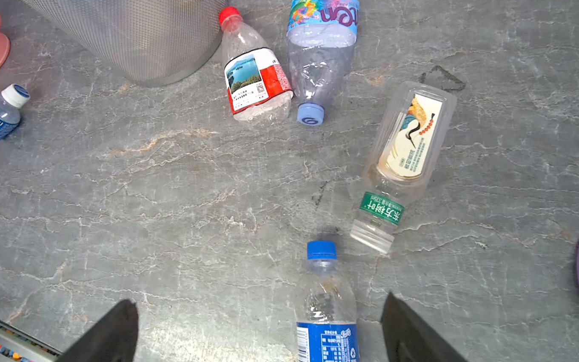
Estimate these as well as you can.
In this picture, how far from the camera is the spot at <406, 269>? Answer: 32 cm
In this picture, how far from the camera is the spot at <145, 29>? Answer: 30 cm
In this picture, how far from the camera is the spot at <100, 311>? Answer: 35 cm
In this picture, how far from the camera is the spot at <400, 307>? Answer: 9 cm
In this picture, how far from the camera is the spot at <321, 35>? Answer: 34 cm
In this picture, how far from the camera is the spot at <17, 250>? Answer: 38 cm
